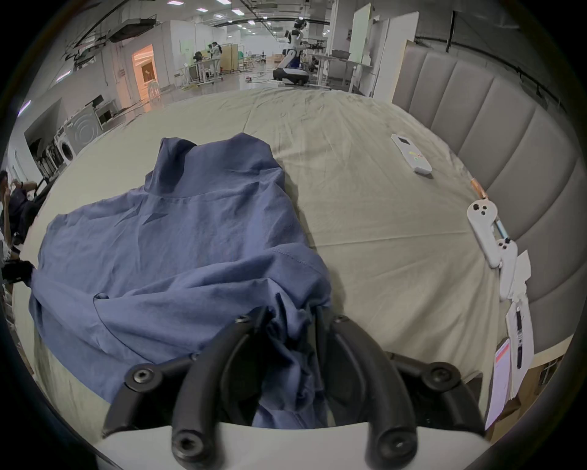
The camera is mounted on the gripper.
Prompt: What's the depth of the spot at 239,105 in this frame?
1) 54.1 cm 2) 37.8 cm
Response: 2

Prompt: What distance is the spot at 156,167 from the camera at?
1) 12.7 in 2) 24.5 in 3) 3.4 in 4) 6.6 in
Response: 4

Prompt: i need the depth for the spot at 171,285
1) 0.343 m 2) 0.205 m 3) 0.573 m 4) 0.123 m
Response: 4

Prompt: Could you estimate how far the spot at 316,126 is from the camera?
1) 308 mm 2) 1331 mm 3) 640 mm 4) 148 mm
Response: 1

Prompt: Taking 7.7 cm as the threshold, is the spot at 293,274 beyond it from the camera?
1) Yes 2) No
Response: 1

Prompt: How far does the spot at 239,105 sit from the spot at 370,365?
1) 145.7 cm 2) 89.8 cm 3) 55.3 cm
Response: 3

